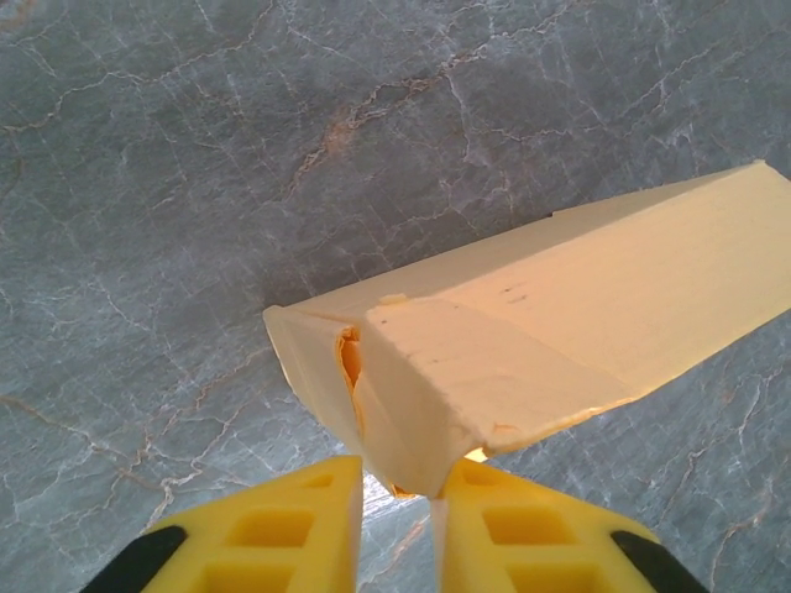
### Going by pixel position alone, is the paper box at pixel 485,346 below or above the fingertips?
above

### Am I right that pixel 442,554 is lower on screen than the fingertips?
yes

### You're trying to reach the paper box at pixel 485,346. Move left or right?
right

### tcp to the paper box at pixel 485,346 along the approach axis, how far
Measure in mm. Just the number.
12

